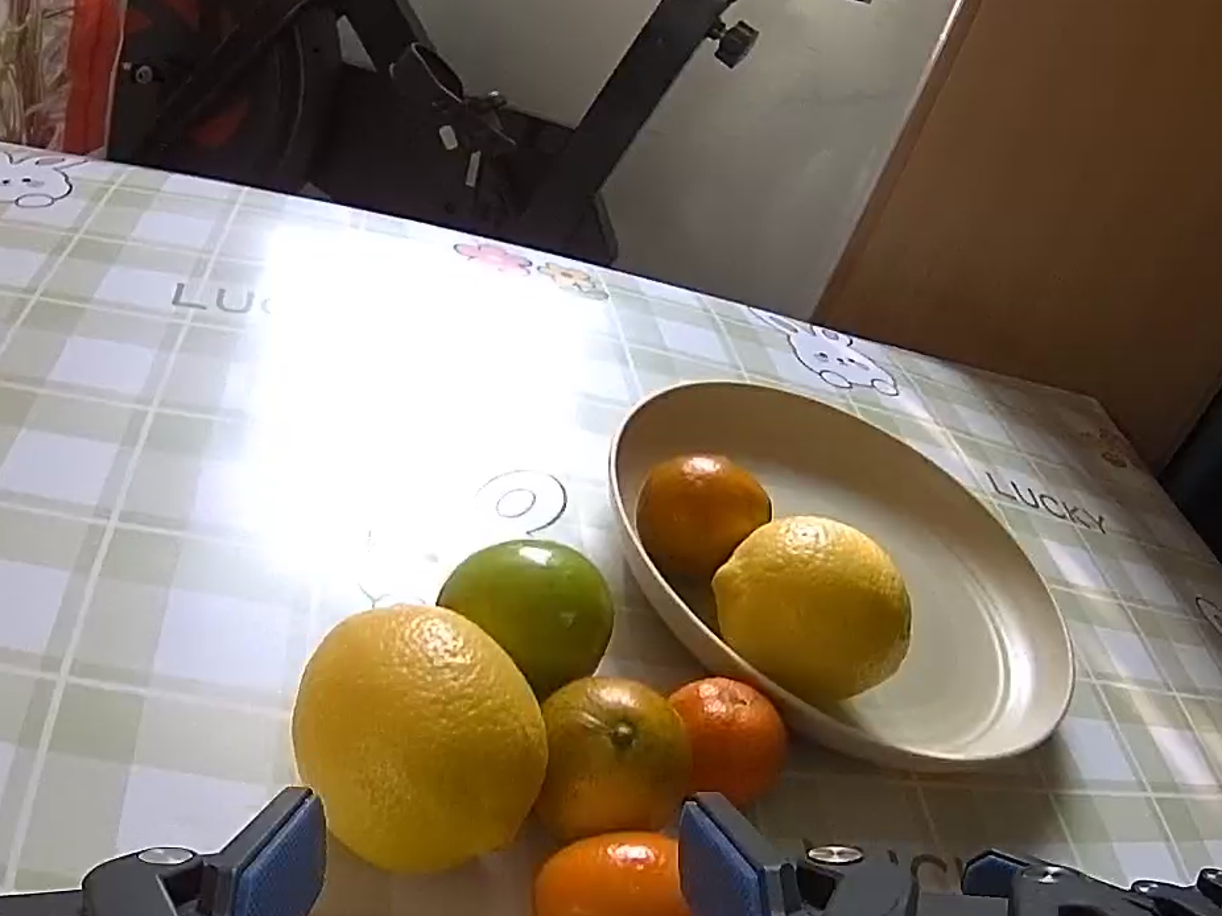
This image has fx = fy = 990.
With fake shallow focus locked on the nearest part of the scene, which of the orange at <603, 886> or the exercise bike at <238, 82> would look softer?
the exercise bike
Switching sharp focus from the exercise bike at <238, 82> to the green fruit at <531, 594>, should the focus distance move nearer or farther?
nearer
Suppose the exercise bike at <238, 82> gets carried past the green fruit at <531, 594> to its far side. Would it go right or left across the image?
right
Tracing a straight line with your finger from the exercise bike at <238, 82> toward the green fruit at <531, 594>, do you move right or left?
right
